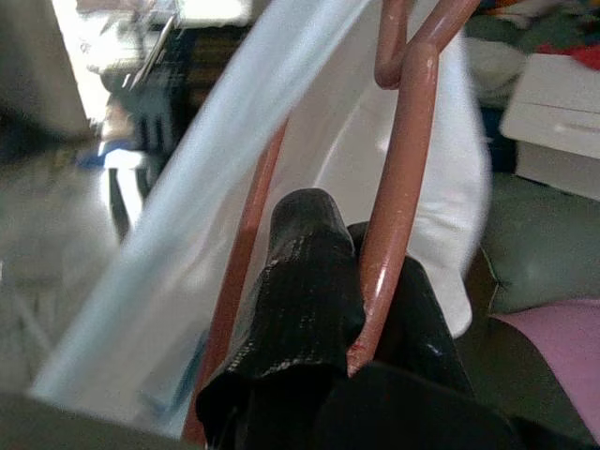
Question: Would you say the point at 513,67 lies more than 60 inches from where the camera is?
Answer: No.

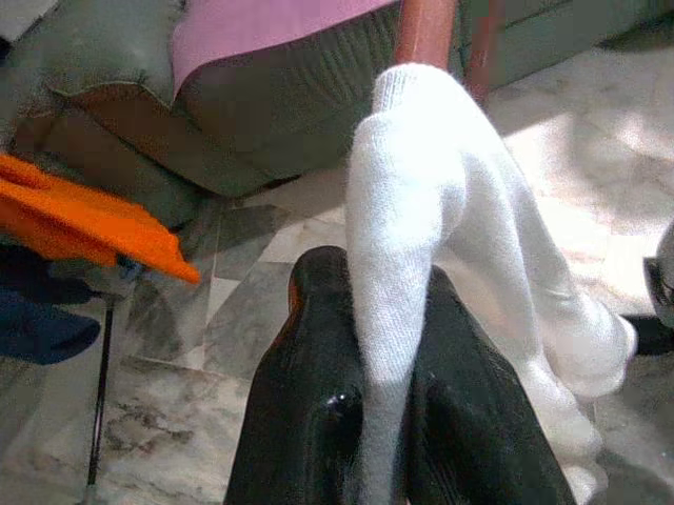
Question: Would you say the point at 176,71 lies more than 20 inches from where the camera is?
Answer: Yes.

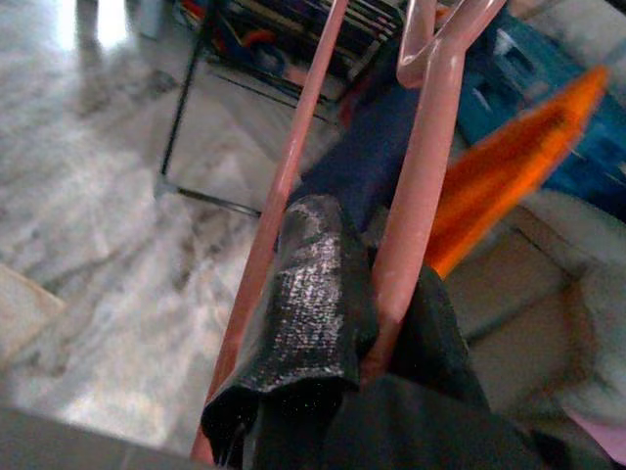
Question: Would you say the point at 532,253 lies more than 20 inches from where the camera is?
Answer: Yes.

